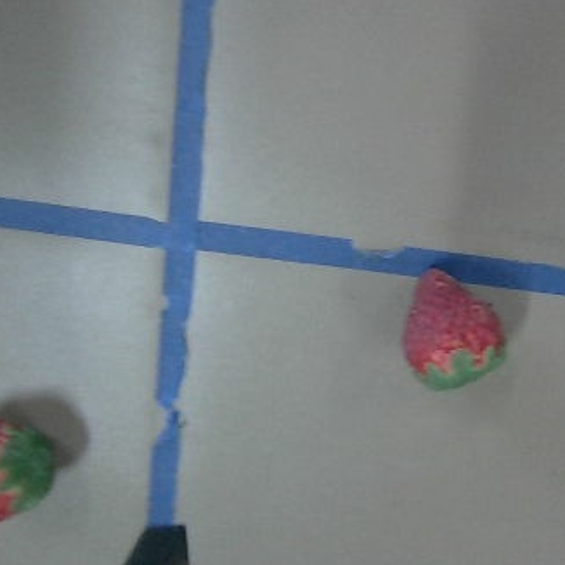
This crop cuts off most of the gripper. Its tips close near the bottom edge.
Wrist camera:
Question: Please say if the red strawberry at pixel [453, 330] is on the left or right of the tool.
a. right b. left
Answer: a.

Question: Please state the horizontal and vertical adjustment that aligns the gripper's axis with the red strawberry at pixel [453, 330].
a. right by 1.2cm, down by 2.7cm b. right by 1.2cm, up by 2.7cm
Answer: b.

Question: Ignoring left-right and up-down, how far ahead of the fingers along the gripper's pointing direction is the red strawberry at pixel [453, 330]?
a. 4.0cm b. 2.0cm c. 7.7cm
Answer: c.

